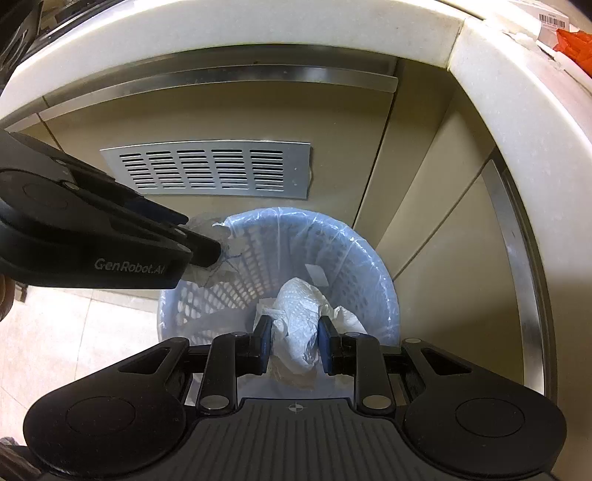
Pixel (362,382) — depth, in metres? Format: JSON
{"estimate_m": 0.066}
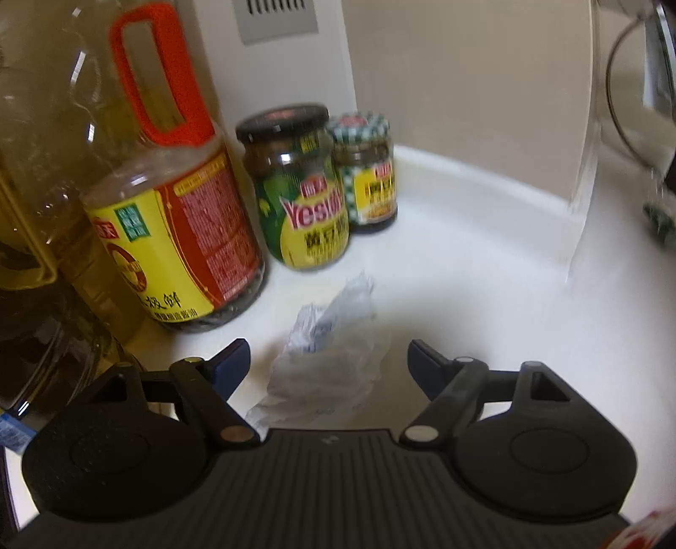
Pixel (371,284) — depth, in metres? Format: JSON
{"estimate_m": 0.232}
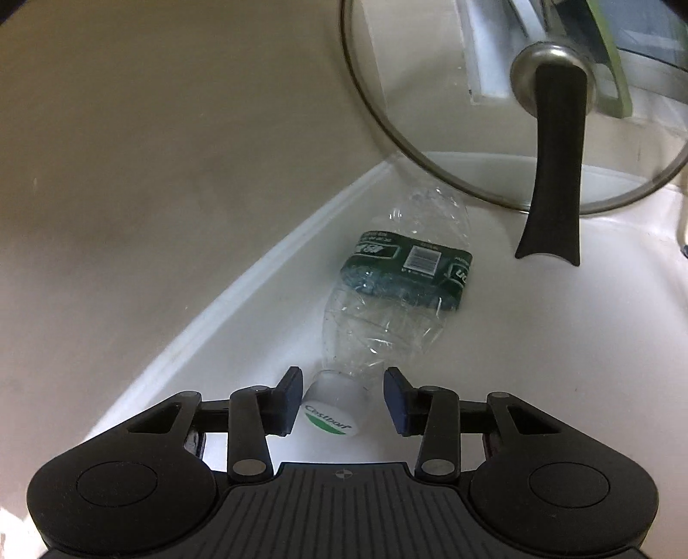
Pixel (108,76) — depth, in metres? Format: JSON
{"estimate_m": 0.093}
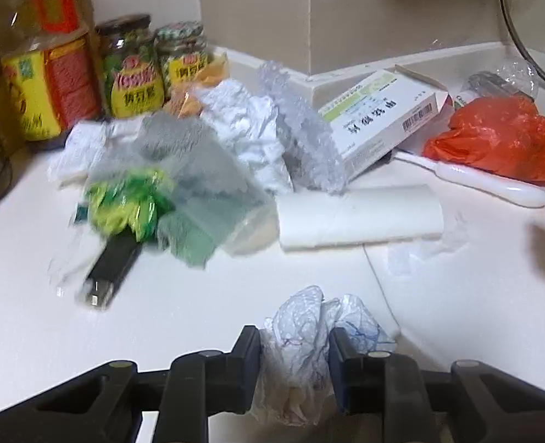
Pixel (276,0) — depth, in metres? Format: JSON
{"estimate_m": 0.363}
